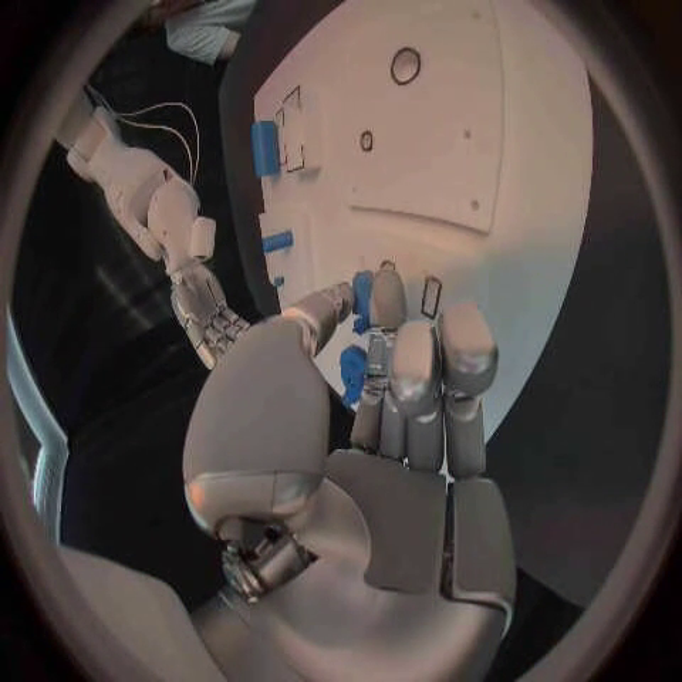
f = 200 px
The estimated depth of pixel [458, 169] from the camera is 3.0 in.
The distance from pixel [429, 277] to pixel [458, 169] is 2.3 in.
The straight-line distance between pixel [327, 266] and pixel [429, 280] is 4.7 in.
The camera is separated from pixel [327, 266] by 8.1 in.
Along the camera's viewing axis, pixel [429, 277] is 4.7 in out.
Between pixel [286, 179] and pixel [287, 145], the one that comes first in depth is pixel [287, 145].
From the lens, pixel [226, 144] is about 15.1 in away.
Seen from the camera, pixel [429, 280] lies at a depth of 4.7 in.
